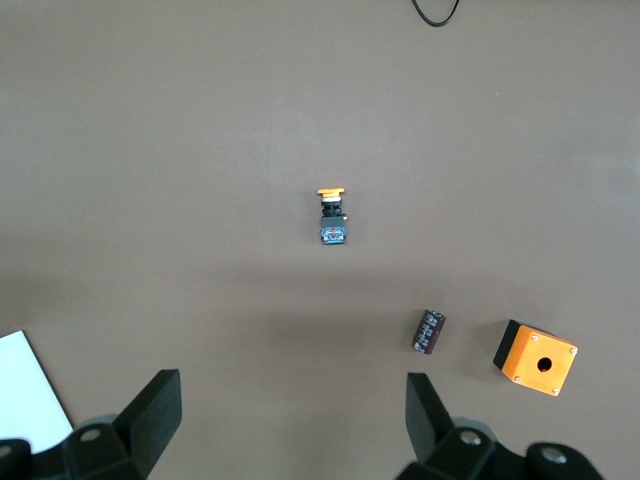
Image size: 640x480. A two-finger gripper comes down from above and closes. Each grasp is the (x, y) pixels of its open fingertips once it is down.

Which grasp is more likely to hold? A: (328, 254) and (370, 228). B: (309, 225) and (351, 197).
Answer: B

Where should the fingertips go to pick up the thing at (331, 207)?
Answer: [[314, 217], [352, 215]]

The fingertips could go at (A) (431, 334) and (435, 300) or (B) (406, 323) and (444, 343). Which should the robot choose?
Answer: B

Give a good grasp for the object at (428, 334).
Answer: [[413, 324], [440, 334]]

